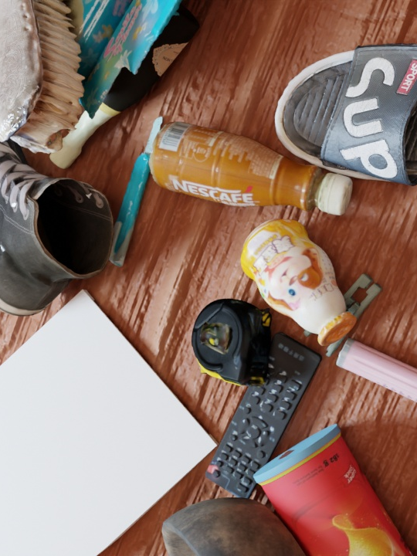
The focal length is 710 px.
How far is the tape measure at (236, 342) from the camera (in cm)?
60.2
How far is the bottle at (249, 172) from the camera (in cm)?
59.1
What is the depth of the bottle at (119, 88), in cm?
62.8
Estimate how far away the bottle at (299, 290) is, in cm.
57.4
